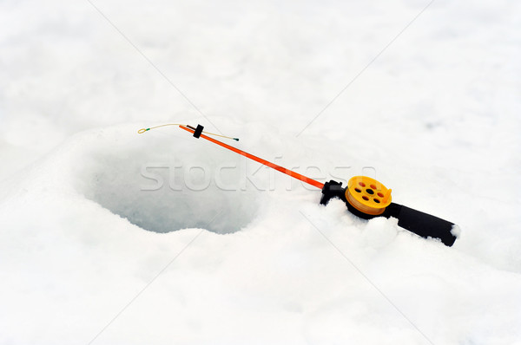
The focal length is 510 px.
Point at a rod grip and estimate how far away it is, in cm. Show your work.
Pixel: (422, 224)
Opposite edges: (386, 208), (456, 237)
Span in pixels = √((456 − 386)² + (237 − 208)²) = 76 px
Physical span ≈ 9.1 cm
Distance = focal length × physical span ÷ span in pixels = 510 × 9.1 ÷ 76 = 61.1 cm
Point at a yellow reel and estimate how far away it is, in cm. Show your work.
Pixel: (367, 195)
Opposite edges: (347, 185), (388, 205)
Span in pixels = √((388 − 347)² + (205 − 185)²) = 46 px
Physical span ≈ 5.7 cm
Distance = focal length × physical span ÷ span in pixels = 510 × 5.7 ÷ 46 = 63.2 cm
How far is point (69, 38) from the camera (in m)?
0.987
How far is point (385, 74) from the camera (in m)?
1.009
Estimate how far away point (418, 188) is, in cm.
75.5
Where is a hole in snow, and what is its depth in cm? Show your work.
Pixel: (170, 185)
Opposite edges: (78, 173), (257, 198)
Span in pixels = √((257 − 78)² + (198 − 173)²) = 181 px
Physical span ≈ 25.7 cm
Distance = focal length × physical span ÷ span in pixels = 510 × 25.7 ÷ 181 = 72.4 cm
